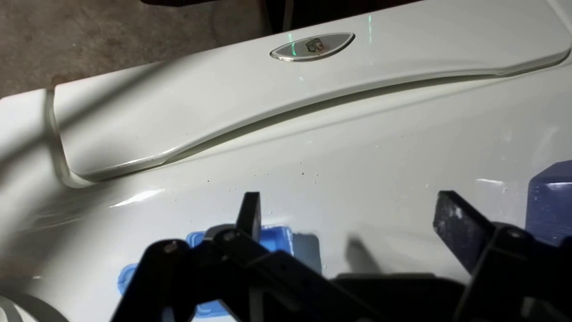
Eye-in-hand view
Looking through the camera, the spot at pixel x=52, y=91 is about 350 mm away.
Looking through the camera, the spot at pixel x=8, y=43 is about 1054 mm away.
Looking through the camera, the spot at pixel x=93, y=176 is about 298 mm away.
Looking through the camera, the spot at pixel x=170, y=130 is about 312 mm away.
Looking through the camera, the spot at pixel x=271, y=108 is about 315 mm away.
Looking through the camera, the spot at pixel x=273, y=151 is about 298 mm away.
